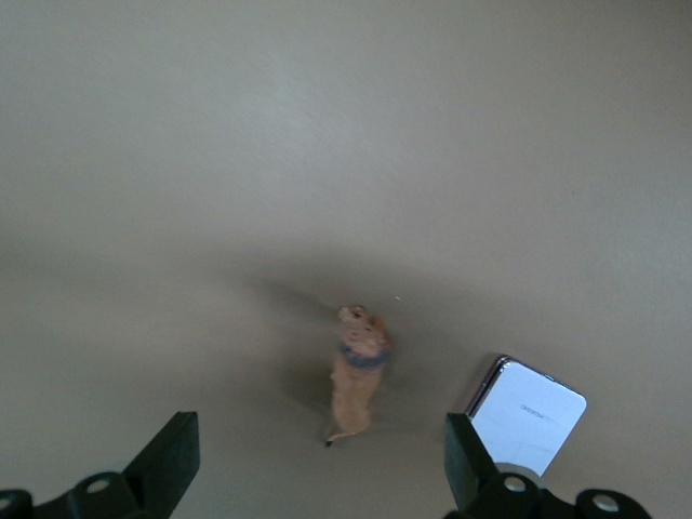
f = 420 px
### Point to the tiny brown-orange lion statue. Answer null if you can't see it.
(360, 384)

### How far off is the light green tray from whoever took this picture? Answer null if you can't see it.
null

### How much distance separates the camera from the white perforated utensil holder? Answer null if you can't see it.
null

